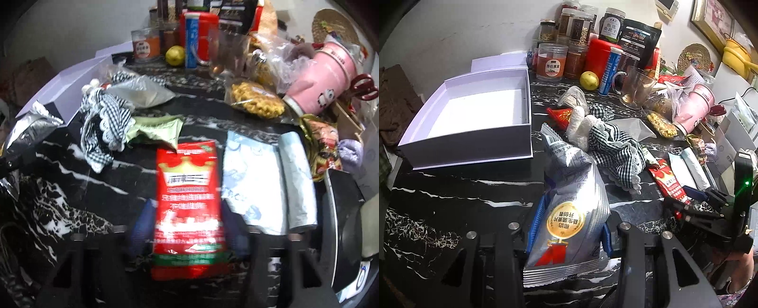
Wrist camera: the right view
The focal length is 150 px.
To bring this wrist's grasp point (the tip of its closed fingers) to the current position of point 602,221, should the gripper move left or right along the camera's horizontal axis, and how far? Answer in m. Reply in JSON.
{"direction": "right", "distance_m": 0.022}

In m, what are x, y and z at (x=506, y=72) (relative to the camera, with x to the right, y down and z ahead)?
(-0.143, -0.207, 0.271)

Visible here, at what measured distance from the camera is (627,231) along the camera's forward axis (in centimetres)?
7.2

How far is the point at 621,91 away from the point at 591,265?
0.403 metres

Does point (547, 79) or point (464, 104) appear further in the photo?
point (547, 79)

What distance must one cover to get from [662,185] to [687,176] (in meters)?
0.114

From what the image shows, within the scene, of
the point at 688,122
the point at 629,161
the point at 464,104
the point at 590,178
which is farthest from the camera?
the point at 688,122

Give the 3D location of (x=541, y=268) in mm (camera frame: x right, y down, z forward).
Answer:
(-14, 57, 60)

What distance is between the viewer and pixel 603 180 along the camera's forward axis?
201 mm

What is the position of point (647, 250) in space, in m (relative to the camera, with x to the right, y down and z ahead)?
(0.045, 0.052, 0.063)

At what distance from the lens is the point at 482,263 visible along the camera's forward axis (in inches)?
2.04

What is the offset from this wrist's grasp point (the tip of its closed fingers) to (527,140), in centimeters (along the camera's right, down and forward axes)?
(-5.0, -5.9, 4.7)

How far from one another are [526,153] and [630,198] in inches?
6.28

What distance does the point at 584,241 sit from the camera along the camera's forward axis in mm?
75

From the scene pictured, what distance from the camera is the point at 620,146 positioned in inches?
6.80

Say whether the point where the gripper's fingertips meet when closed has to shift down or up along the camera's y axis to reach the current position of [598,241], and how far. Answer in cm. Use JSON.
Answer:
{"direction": "down", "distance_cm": 1.9}

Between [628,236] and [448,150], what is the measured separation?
21.6cm

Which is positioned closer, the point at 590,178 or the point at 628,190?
the point at 590,178

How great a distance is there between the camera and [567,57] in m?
0.369

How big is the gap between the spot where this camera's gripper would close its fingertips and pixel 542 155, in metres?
0.097

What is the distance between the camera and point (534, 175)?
18.6cm

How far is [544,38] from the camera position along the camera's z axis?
1.292ft

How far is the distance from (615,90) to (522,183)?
1.096 ft

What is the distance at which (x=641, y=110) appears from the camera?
1.241ft

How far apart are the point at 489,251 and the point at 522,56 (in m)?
0.593

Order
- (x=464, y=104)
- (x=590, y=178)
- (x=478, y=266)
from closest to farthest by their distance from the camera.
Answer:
(x=478, y=266) < (x=590, y=178) < (x=464, y=104)

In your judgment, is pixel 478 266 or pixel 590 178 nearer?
pixel 478 266
